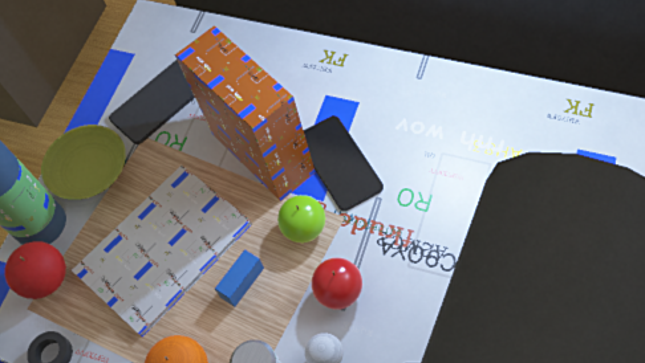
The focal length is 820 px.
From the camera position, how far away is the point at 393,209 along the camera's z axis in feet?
3.74

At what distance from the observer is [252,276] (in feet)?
3.62

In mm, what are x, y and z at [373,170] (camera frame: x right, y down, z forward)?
(73, -16, 1166)

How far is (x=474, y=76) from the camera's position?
48.31 inches

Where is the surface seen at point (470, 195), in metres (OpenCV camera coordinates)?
(0.206, 0.019, 1.136)

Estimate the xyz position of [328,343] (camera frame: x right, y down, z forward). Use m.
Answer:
(0.008, 0.200, 1.017)

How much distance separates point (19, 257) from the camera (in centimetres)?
110.1

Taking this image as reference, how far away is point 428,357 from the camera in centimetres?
38.1

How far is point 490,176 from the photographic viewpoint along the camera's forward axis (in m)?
0.43

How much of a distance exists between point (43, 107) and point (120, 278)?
135.6cm

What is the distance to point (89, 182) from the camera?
1.22 m

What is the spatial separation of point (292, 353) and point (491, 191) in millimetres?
701

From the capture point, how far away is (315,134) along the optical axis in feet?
3.95

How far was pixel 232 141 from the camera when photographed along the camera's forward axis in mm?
1145
